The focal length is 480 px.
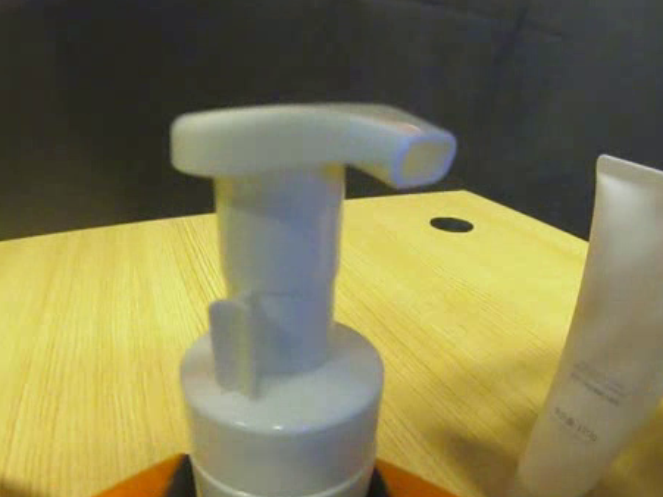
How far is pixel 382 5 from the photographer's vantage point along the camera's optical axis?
0.504 metres

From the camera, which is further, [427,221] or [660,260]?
[427,221]

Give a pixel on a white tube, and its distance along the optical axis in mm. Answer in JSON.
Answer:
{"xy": [632, 324], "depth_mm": 128}

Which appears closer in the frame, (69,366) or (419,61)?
(69,366)

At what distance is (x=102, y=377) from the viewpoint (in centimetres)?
26.0

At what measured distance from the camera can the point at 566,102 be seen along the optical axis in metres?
0.720

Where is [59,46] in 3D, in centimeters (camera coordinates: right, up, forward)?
(-26.2, 23.6, 37.3)

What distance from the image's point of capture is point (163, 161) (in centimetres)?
50.0

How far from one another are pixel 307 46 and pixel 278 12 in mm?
56

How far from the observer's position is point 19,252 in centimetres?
45.0

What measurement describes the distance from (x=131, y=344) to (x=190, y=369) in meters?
0.231

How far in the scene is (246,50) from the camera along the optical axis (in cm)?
46.4

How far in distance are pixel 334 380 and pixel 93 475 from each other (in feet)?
0.576

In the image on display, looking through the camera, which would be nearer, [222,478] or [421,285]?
[222,478]

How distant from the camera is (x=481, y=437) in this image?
21.9 centimetres

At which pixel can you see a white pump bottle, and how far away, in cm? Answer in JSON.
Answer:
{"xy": [280, 430], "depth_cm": 8.3}

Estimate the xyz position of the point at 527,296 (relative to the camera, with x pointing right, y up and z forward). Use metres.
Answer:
(0.169, -0.044, 0.378)

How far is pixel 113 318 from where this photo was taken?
13.03 inches

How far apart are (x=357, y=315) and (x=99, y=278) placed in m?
0.242
